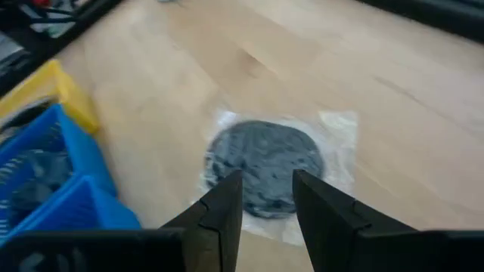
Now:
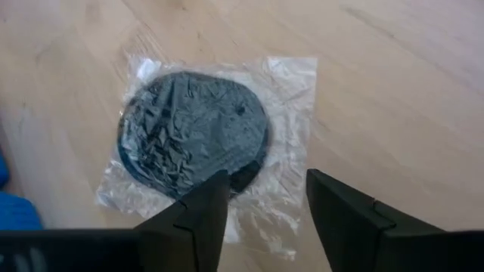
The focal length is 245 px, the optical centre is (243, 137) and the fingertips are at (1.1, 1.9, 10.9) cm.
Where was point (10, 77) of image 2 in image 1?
[119, 123]
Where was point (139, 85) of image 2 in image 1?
[221, 129]
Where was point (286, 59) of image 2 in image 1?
[333, 113]
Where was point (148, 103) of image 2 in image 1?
[229, 142]
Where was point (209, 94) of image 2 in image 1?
[277, 137]
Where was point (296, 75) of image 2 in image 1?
[342, 125]
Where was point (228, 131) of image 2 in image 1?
[292, 164]
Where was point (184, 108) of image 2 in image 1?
[258, 146]
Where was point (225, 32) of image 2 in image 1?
[285, 93]
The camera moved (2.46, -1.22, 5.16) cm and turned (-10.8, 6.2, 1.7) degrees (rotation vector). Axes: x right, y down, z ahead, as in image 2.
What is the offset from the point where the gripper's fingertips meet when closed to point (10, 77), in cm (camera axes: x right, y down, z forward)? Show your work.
Match in image 1: (119, 123)
Lens distortion: small
Corrected for the turn = (119, 123) rotated by (10.8, -6.2, -1.7) degrees = (78, 78)
Shift in x = 78 - 10 = 68 px
Pixels from centre = 78 - 243 = -165 px
Depth = (focal length * move right - pixels from centre * move ahead) / shift = (245 * 2.46 - (-165) * 5.16) / 68 = (602.7 - (-851.4)) / 68 = 1454.1 / 68 = 21.4 cm
Right of the camera ~ -20.5 cm
Down from the camera ~ -5.3 cm
From the fingertips = (right, down, depth) - fingertips = (-20.5, -5.3, 21.4) - (1.1, 1.9, 10.9) = (-21.6, -7.2, 10.5) cm
Is that point where the fingertips would close? no
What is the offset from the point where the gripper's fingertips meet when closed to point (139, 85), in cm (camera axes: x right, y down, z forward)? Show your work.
Match in image 1: (221, 129)
Lens distortion: small
Corrected for the turn = (221, 129) rotated by (10.8, -6.2, -1.7) degrees = (192, 82)
Shift in x = 192 - 139 = 53 px
Pixels from centre = 192 - 243 = -51 px
Depth = (focal length * move right - pixels from centre * move ahead) / shift = (245 * 2.46 - (-51) * 5.16) / 53 = (602.7 - (-263.16)) / 53 = 865.86 / 53 = 16.3 cm
Right of the camera = (x - centre x) * depth / focal length = (139 - 243) * 16.3 / 245 = -6.9 cm
Down from the camera = (y - centre y) * depth / focal length = (85 - 137) * 16.3 / 245 = -3.5 cm
From the fingertips = (right, down, depth) - fingertips = (-6.9, -3.5, 16.3) - (1.1, 1.9, 10.9) = (-8.0, -5.4, 5.4) cm
Is that point where the fingertips would close? no
